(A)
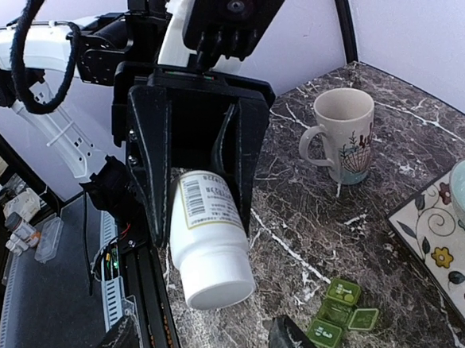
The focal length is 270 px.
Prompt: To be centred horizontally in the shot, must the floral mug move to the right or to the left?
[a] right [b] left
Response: b

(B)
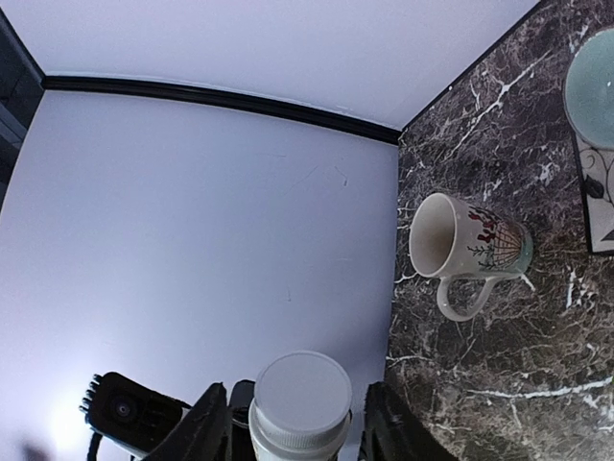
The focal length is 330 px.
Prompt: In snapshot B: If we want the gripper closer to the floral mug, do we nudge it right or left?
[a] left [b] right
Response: b

